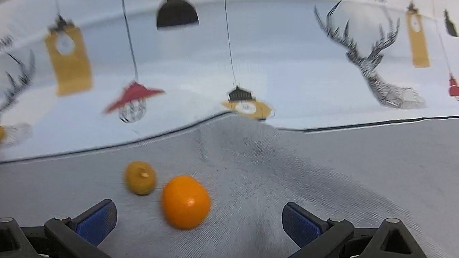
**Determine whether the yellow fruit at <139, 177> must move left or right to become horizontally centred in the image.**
right

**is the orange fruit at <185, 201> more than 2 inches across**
no

